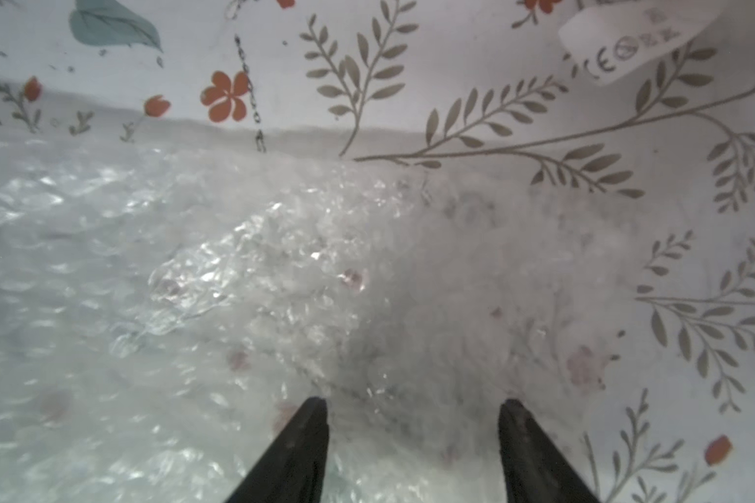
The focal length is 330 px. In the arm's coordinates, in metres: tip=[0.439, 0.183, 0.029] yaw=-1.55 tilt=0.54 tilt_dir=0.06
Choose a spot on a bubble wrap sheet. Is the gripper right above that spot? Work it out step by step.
Bubble wrap sheet: at (98, 301)
Going straight down, the gripper lands at: (416, 403)
Offset right in the image ≈ -0.105 m
Offset up in the image ≈ 0.030 m
Image right, in the arm's axes = (cos(yaw), sin(yaw)) = (cos(-1.55), sin(-1.55)) = (0.021, -1.000)
Image up, in the arm's axes = (-sin(yaw), cos(yaw)) = (1.000, 0.021)
Move = offset right × image right + offset up × image up = -0.105 × (0.021, -1.000) + 0.030 × (1.000, 0.021) = (0.028, 0.106) m
Target = tip + move = (0.439, 0.183) + (0.028, 0.106) = (0.467, 0.289) m
Length of the move = √(0.028² + 0.106²) = 0.110 m
Lined up (within 0.02 m)? 0.110 ≥ 0.02, so no
